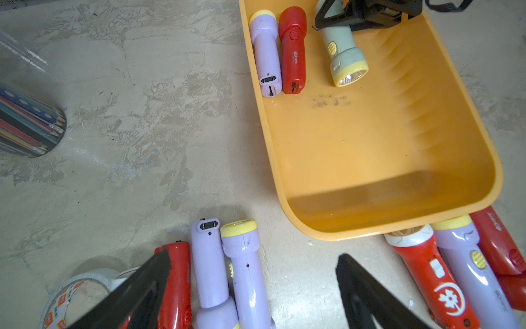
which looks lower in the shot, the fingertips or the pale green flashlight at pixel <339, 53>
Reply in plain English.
The fingertips are lower in the shot.
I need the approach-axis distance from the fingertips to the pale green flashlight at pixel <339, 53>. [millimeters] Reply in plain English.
Along where the gripper points, the separation between its tips and the pale green flashlight at pixel <339, 53> is 237 mm.
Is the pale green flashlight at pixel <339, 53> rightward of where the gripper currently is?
Yes
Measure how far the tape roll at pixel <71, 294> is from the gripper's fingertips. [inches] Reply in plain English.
The gap from the gripper tips to the tape roll at pixel <71, 294> is around 11.0 in.
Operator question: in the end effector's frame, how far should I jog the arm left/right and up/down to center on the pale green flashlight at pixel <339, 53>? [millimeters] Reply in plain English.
The alignment correction needed for the pale green flashlight at pixel <339, 53> in the gripper frame is 120 mm to the right and 96 mm up.
